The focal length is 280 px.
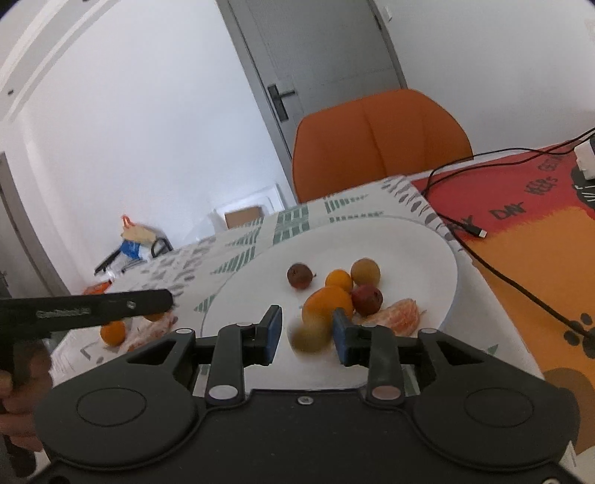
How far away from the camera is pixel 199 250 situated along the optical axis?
510 mm

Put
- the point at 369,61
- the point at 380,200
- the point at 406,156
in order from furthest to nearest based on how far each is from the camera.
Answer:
the point at 369,61
the point at 406,156
the point at 380,200

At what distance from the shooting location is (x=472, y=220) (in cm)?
28.3

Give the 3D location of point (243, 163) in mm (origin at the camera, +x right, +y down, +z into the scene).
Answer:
(-393, -520, 1677)

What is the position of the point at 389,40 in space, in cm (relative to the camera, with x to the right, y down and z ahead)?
(50.3, -123.1, 127.4)

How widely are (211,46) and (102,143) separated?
108.2cm

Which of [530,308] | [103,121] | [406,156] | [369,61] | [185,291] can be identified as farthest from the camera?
[103,121]

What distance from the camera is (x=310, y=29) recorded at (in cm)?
128.1

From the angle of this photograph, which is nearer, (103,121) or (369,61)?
(369,61)

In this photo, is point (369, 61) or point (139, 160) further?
point (139, 160)

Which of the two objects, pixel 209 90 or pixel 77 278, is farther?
pixel 77 278

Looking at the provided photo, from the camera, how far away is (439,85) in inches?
40.56

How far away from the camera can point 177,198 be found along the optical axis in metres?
1.782

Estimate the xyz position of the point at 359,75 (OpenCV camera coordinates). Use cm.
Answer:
(31.8, -101.1, 141.0)

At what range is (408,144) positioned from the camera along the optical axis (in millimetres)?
681

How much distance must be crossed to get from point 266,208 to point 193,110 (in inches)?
31.89

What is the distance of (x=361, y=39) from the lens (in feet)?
4.267

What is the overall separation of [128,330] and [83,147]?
2.145 metres

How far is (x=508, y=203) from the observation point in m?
0.282

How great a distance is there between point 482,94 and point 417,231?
3.006 ft

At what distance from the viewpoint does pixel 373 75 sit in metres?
1.404

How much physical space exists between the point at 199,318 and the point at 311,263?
0.469 feet

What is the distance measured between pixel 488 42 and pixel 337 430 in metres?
1.015
